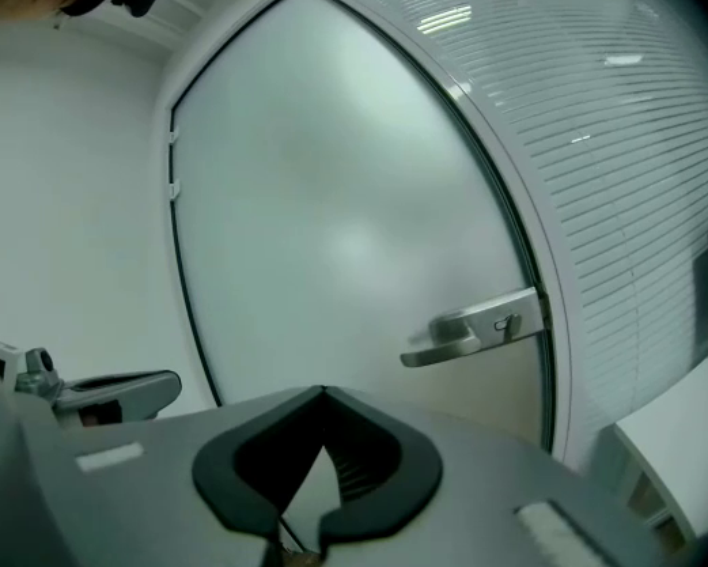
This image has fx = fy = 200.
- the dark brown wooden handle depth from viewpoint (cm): dark brown wooden handle not visible
- depth at point 324,273 (cm): 38.7
- camera depth of the handle (cm): 28.4
